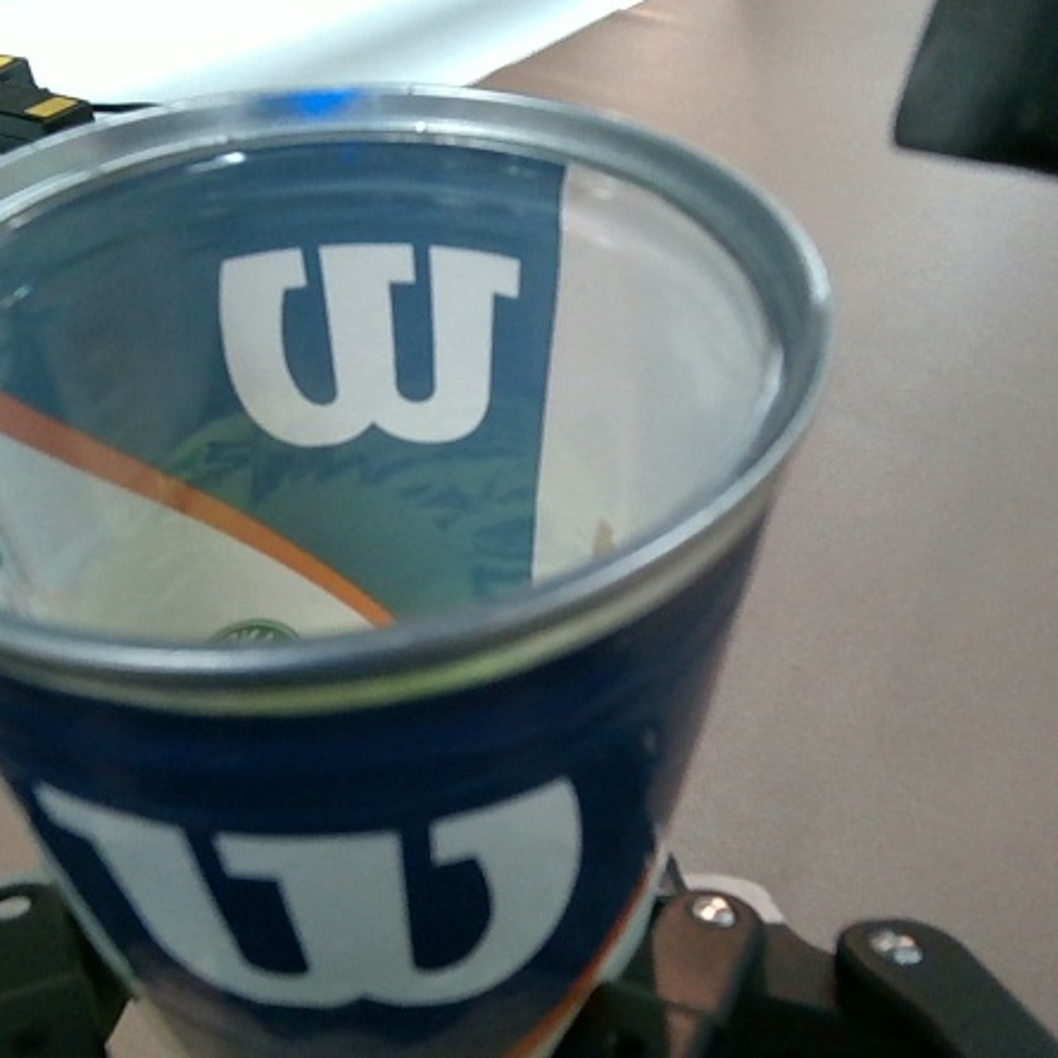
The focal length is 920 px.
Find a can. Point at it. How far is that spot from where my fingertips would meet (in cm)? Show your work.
Where the fingertips would meet: pixel (387, 846), depth ≈ 16.4 cm
Can: pixel (298, 457), depth ≈ 15.6 cm
Ahead = object depth - fingertip depth = 15.6 - 16.4 = -0.8 cm
Right of the fingertips ≈ -1.4 cm
Down from the fingertips ≈ -6.9 cm
Distance = sqrt(ahead^2 + right^2 + down^2) = sqrt((-0.8)^2 + (-1.4)^2 + (-6.9)^2) = 7.1 cm
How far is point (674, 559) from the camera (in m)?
0.072
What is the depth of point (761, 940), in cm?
10.9
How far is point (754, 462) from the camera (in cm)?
8.1
